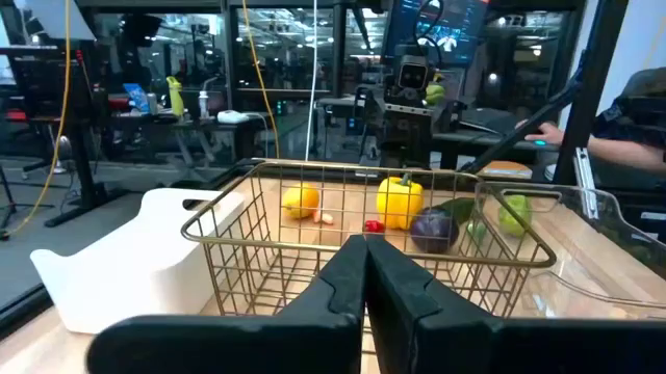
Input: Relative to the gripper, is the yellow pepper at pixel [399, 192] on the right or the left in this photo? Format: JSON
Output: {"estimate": "right"}
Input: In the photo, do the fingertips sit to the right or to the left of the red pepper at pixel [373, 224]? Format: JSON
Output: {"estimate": "left"}
